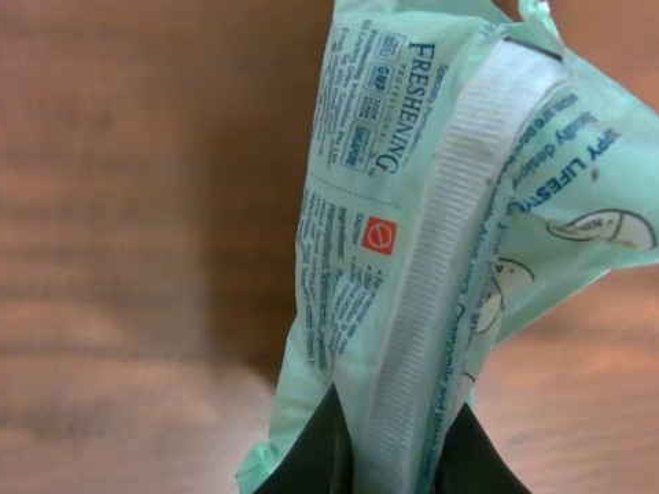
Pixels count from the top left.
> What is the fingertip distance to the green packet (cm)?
5.9cm
